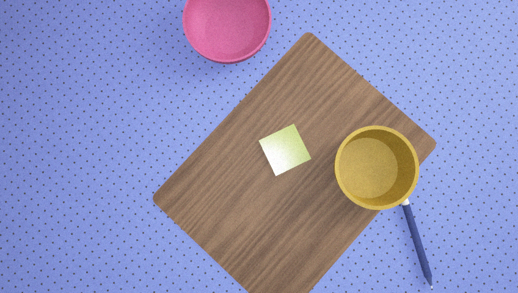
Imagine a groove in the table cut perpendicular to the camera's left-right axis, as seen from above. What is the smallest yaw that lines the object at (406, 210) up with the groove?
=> 13°
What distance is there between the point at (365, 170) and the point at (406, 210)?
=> 0.069 m
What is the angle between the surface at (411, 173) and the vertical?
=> 11°
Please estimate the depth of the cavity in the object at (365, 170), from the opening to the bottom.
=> 0.032 m
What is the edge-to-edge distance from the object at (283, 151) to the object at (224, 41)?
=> 0.096 m
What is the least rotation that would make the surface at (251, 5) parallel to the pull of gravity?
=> 49°
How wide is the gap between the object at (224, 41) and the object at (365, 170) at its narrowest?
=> 0.148 m
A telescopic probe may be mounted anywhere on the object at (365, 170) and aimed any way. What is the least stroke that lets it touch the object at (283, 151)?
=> 0.028 m
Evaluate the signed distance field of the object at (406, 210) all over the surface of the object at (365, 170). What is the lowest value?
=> 0.011 m
